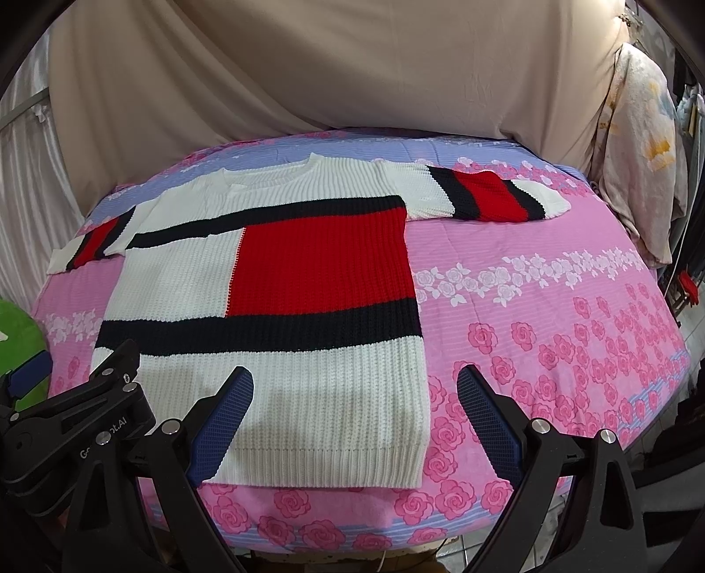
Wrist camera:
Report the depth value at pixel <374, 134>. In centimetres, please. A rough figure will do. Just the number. 60
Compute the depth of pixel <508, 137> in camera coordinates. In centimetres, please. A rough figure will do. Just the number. 57
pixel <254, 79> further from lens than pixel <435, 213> yes
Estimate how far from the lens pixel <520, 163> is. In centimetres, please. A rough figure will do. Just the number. 52
